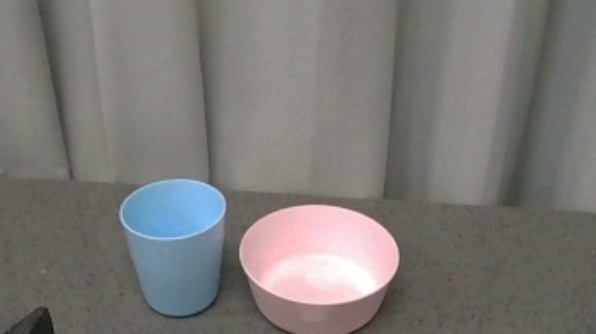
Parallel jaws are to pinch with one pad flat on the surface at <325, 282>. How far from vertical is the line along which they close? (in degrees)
4

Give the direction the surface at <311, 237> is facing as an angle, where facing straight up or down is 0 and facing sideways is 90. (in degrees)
69

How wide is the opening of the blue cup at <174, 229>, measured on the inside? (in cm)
7.0

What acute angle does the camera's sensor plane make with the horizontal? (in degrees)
60

